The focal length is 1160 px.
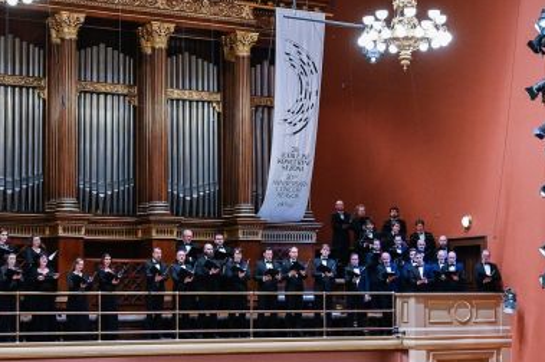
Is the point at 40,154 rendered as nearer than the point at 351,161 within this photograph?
Yes

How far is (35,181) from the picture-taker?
1749 centimetres

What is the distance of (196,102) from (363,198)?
3.92 metres

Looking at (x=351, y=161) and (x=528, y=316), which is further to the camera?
(x=351, y=161)

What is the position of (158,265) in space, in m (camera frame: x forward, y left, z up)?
(16.00, 1.57, -1.16)

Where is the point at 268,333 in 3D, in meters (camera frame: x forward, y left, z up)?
(16.83, 0.06, -2.23)

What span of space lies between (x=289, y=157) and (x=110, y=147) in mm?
2808

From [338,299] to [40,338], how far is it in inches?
188

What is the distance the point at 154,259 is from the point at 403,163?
5.91m

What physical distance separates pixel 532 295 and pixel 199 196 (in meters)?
5.43

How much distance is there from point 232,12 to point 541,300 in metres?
6.65

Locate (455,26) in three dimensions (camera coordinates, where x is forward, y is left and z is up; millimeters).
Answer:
(19368, -3014, 2547)

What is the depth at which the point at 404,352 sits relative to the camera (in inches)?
681

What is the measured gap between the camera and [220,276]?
646 inches

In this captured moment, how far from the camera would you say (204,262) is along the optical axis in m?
16.3

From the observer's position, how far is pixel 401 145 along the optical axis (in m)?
20.3

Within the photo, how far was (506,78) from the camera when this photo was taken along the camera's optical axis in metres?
18.2

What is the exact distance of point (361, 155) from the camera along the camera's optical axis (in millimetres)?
20942

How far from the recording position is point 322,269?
17083mm

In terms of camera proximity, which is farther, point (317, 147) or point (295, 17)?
point (317, 147)

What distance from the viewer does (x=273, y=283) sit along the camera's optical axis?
16809mm
